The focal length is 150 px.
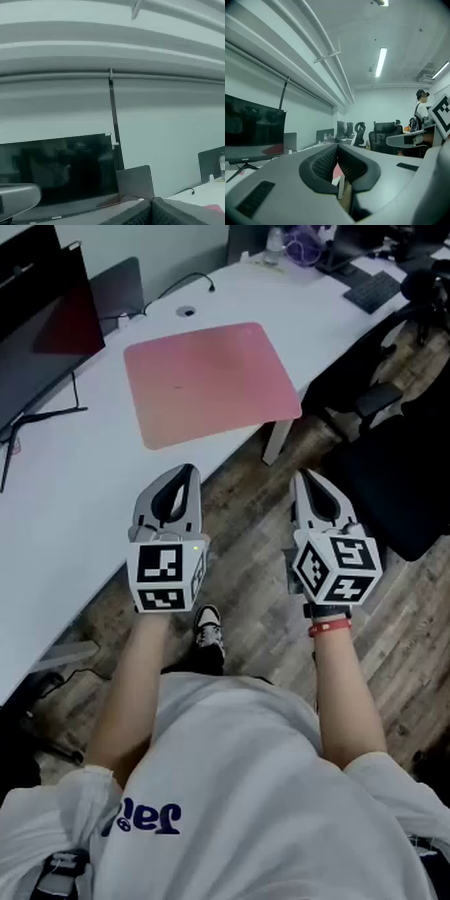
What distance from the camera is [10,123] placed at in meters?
1.123

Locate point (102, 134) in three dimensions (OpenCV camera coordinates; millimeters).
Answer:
(-52, 110, 774)

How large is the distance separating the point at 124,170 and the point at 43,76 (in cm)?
96.3

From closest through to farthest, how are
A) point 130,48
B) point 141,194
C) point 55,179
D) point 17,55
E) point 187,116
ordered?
point 55,179
point 141,194
point 17,55
point 130,48
point 187,116

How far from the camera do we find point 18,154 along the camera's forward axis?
0.674 m

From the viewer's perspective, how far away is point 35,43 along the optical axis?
115.0 centimetres

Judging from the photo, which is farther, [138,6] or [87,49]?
[87,49]

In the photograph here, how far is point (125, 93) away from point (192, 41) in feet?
2.786

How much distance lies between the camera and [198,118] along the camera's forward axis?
1.449 metres

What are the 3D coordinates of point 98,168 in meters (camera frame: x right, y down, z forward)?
(-0.075, 0.272, 0.731)

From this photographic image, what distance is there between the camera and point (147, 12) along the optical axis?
4.146 feet

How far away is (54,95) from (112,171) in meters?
0.805

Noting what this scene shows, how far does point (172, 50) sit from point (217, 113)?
36.29 inches

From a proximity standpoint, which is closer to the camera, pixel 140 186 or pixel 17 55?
pixel 140 186

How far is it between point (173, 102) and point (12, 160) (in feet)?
4.464

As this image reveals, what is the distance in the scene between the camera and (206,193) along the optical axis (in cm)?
78.6

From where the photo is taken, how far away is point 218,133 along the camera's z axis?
1.452 m

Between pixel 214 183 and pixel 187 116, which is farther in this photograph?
pixel 187 116

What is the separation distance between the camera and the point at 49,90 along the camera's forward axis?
1243mm

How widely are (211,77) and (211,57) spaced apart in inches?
9.87

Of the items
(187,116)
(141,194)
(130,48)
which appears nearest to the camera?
(141,194)

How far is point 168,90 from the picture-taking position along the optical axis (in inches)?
57.67

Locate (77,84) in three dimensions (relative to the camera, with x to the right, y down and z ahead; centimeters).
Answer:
(-29.4, -23.3, 130.0)
